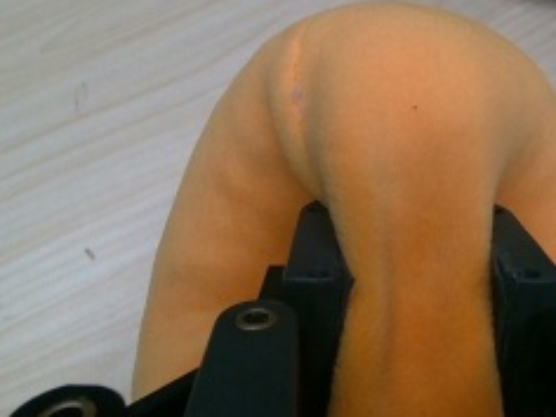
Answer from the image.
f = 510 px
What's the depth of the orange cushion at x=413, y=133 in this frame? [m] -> 0.084 m
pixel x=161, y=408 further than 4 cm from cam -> yes
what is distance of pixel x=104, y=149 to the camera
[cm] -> 24.5 cm
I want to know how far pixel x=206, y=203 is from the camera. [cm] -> 11.9 cm
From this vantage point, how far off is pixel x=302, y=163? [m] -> 0.096 m
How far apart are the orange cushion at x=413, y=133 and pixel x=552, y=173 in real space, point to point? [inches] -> 1.7 in
